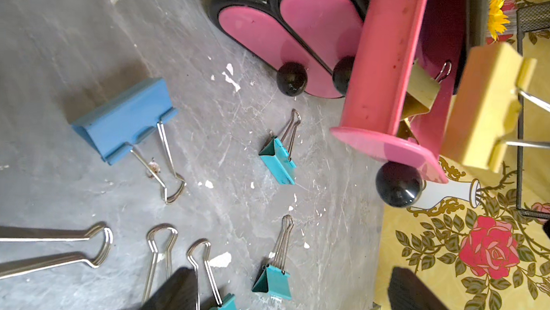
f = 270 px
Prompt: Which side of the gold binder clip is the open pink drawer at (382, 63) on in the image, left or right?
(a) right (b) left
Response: b

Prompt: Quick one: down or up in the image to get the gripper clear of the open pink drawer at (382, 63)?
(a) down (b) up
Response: a

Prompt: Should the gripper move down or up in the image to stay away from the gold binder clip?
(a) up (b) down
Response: b

